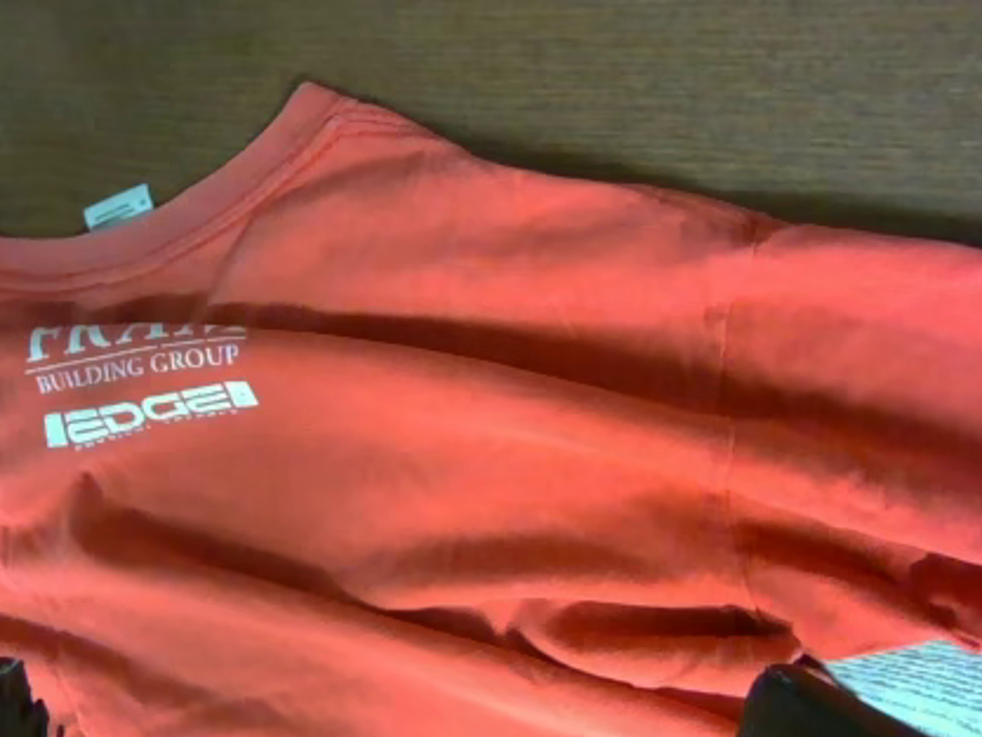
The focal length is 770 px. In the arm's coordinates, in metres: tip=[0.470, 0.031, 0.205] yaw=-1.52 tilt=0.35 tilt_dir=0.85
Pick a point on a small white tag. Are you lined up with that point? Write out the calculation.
Small white tag: pixel (130, 201)
Where the gripper would land: (528, 414)
Error right in the image ≈ -0.168 m
Error up in the image ≈ 0.083 m
Image right, in the arm's axes = (cos(yaw), sin(yaw)) = (cos(-1.52), sin(-1.52)) = (0.051, -0.999)
Image up, in the arm's axes = (-sin(yaw), cos(yaw)) = (0.999, 0.051)
Move = error right * image right + error up * image up = -0.168 * (0.051, -0.999) + 0.083 * (0.999, 0.051) = (0.074, 0.172) m
Target = tip + move = (0.470, 0.031) + (0.074, 0.172) = (0.544, 0.203) m
Distance to move = sqrt(0.074^2 + 0.172^2) = 0.187 m
Lined up (within 0.02 m)? 0.187 >= 0.02, so no
